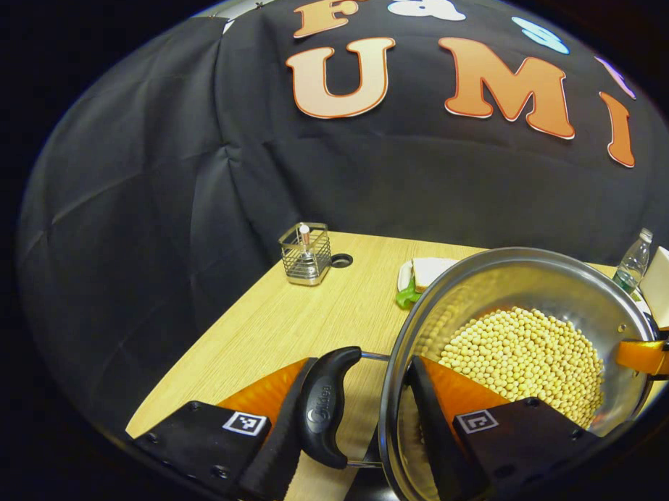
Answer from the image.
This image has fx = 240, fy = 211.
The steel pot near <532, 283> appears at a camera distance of 6.3 inches.
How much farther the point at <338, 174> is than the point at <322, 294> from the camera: 6.4 inches.
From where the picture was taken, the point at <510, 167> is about 16.0 inches away.
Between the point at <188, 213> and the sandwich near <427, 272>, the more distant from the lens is the point at <188, 213>.
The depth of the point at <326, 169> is 24.9 inches.
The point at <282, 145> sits 24.7 inches from the camera.
